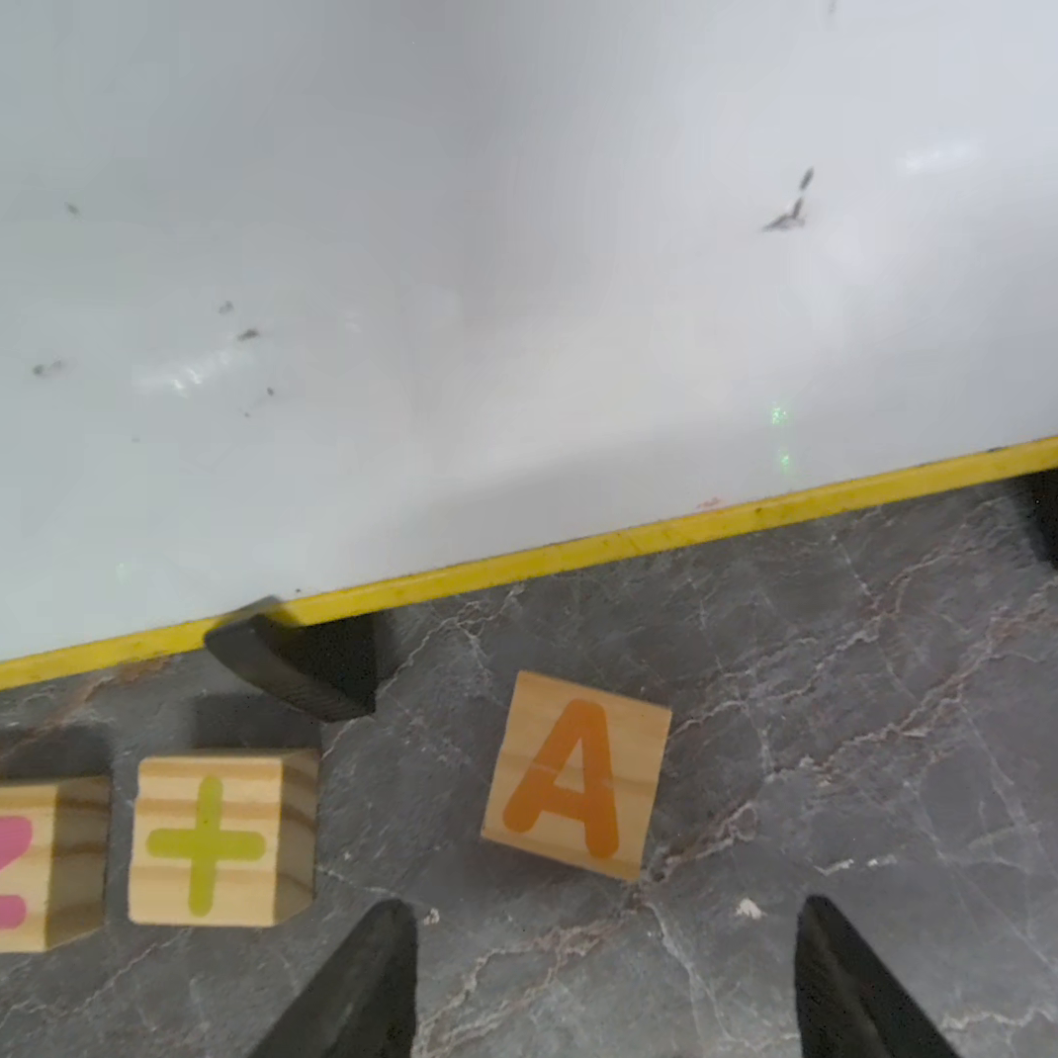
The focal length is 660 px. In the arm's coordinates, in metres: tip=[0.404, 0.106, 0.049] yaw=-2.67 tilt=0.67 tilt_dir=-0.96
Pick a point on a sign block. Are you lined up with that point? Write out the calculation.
Sign block: at (222, 809)
Where the gripper would land if lowered straight down: (630, 887)
Error right in the picture ~ -0.079 m
Error up in the picture ~ 0.014 m
Picture right, in the arm's axes = (cos(yaw), sin(yaw)) = (cos(-2.67), sin(-2.67)) = (-0.891, -0.454)
Picture up, in the arm's axes = (-sin(yaw), cos(yaw)) = (0.454, -0.891)
Move = error right * picture right + error up * picture up = -0.079 * (-0.891, -0.454) + 0.014 * (0.454, -0.891) = (0.077, 0.023) m
New position = tip + move = (0.404, 0.106) + (0.077, 0.023) = (0.481, 0.129) m
Distance to move = sqrt(0.077**2 + 0.023**2) = 0.080 m
Lined up (within 0.02 m)? 0.080 >= 0.02, so no
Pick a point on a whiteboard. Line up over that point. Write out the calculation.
Whiteboard: at (229, 303)
Where the gripper would land if lowered straight down: (630, 887)
Error right in the picture ~ -0.050 m
Error up in the picture ~ 0.082 m
Picture right, in the arm's axes = (cos(yaw), sin(yaw)) = (cos(-2.67), sin(-2.67)) = (-0.891, -0.454)
Picture up, in the arm's axes = (-sin(yaw), cos(yaw)) = (0.454, -0.891)
Move = error right * picture right + error up * picture up = -0.050 * (-0.891, -0.454) + 0.082 * (0.454, -0.891) = (0.082, -0.050) m
New position = tip + move = (0.404, 0.106) + (0.082, -0.050) = (0.486, 0.056) m
Distance to move = sqrt(0.082**2 + (-0.050)**2) = 0.096 m
Lined up before moving (within 0.02 m)? 0.096 >= 0.02, so no
